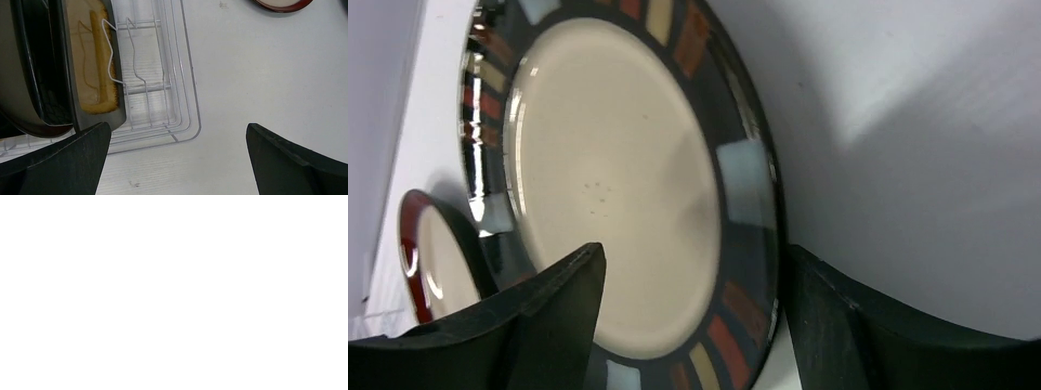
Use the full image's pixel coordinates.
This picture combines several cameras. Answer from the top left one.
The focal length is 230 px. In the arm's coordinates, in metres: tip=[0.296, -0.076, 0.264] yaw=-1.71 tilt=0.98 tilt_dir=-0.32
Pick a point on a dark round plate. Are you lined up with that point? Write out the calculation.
Dark round plate: at (34, 73)
Spot straight below the gripper: (146, 121)
Error right in the image ≈ -0.098 m
Error up in the image ≈ 0.037 m
Image right, in the arm's axes = (cos(yaw), sin(yaw)) = (cos(-1.71), sin(-1.71)) = (-0.139, -0.990)
Image up, in the arm's axes = (-sin(yaw), cos(yaw)) = (0.990, -0.139)
Move = error right × image right + error up × image up = -0.098 × (-0.139, -0.990) + 0.037 × (0.990, -0.139) = (0.050, 0.092) m
Target = tip + move = (0.296, -0.076) + (0.050, 0.092) = (0.346, 0.016) m
Length of the move = √(0.050² + 0.092²) = 0.105 m
Lined up (within 0.02 m)? 0.105 ≥ 0.02, so no
